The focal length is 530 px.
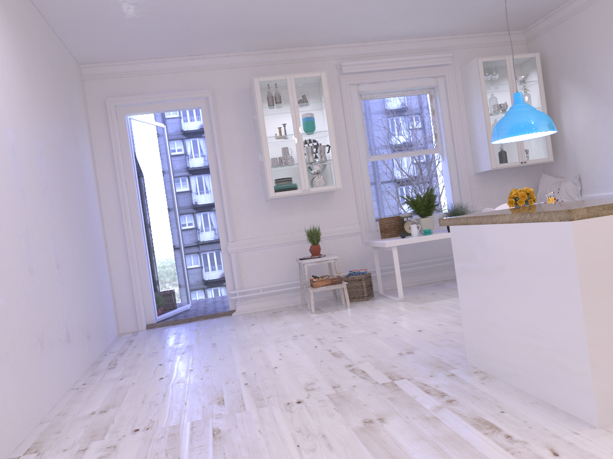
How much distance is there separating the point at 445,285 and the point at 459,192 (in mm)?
1266

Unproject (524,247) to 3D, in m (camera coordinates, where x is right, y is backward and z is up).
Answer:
(0.96, -2.33, -0.08)

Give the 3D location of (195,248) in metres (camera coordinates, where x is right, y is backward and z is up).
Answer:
(-1.93, -9.21, -0.33)

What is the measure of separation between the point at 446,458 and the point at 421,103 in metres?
5.31

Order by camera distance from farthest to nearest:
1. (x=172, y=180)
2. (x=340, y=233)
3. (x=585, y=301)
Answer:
(x=172, y=180) → (x=340, y=233) → (x=585, y=301)

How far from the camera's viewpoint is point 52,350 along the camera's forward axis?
11.3 feet

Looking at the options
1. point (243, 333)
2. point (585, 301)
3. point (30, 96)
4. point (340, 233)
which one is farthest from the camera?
point (340, 233)

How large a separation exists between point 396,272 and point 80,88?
3795 millimetres

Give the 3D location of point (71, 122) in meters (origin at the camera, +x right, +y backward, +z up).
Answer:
(-2.18, -4.91, 0.99)

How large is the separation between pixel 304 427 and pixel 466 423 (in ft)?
2.35

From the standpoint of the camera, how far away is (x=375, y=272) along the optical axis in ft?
20.7

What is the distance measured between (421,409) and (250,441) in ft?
2.60

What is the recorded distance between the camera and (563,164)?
635 cm

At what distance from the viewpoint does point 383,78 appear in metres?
6.36

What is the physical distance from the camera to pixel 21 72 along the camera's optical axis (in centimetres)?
364

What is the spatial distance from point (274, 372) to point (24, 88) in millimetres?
2570

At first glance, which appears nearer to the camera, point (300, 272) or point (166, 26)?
point (166, 26)

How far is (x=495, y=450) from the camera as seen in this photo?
1.96m

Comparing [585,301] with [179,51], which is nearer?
[585,301]

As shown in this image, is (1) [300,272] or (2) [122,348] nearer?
(2) [122,348]

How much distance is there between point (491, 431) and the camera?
2127 millimetres

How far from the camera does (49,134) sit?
412 cm

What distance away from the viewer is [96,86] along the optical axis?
5.77m
